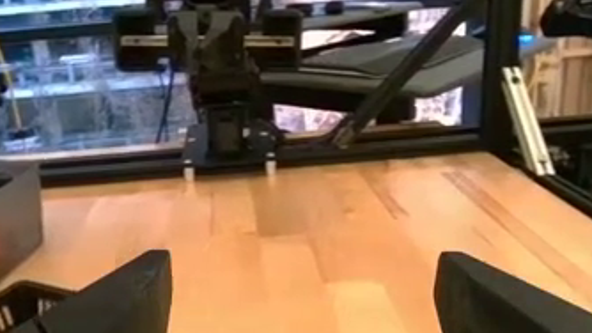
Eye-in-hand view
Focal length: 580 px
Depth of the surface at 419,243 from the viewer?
0.546 metres.
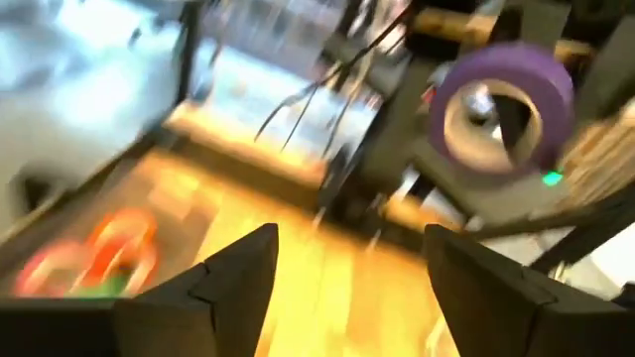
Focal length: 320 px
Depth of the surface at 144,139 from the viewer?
0.541 metres.
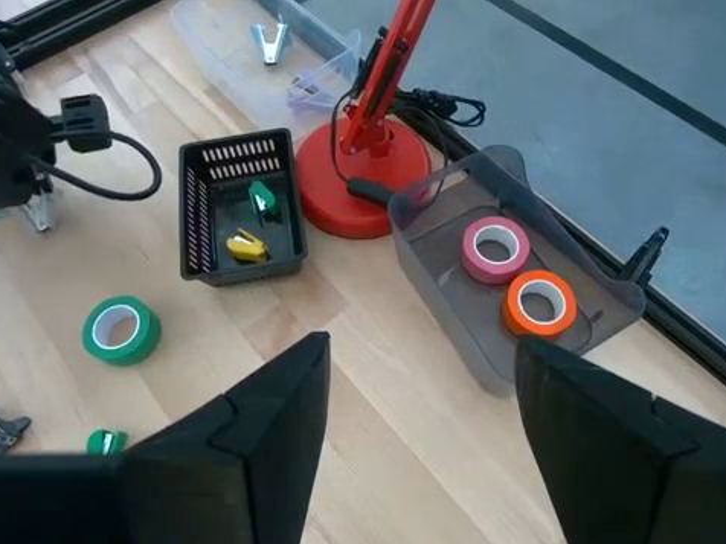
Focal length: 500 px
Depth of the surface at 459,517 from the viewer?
0.390 metres.
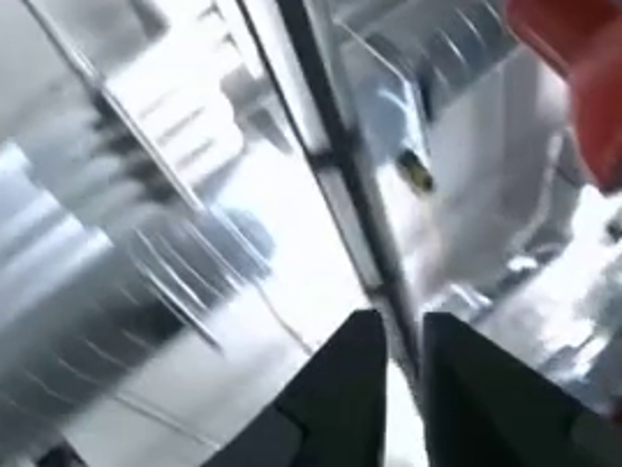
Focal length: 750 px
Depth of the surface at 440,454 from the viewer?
0.095 metres.
